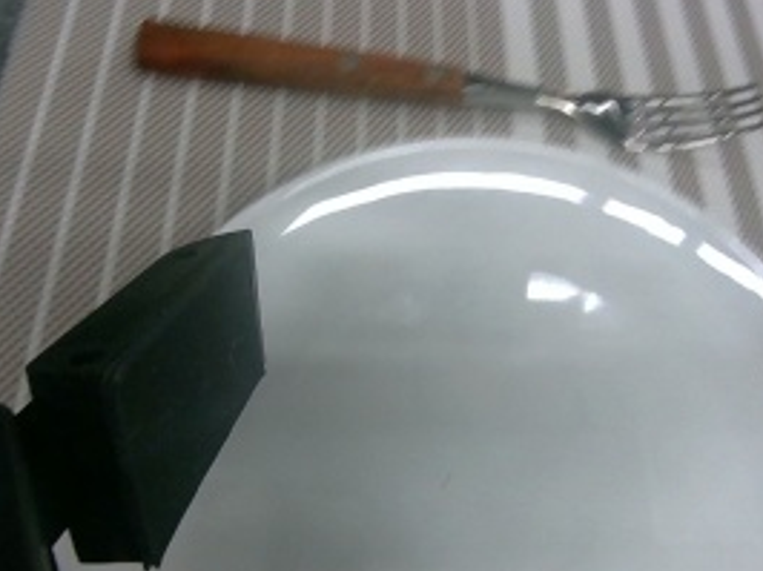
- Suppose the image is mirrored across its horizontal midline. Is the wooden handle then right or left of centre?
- Left.
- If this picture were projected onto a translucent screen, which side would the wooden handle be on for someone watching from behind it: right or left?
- Right.
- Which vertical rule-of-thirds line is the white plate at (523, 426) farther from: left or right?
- Left.
